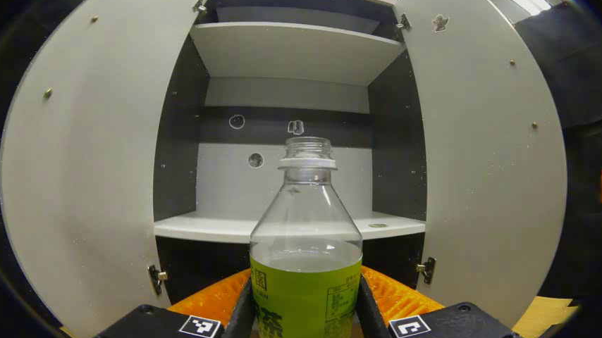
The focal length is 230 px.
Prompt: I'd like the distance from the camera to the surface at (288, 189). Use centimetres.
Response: 11.4 cm

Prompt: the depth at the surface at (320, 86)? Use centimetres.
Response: 61.4 cm

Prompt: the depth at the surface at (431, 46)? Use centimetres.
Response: 30.6 cm

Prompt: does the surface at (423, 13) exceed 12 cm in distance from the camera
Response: Yes

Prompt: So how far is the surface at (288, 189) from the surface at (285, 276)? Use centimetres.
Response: 4.9 cm

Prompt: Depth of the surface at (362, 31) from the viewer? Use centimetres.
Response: 53.2 cm

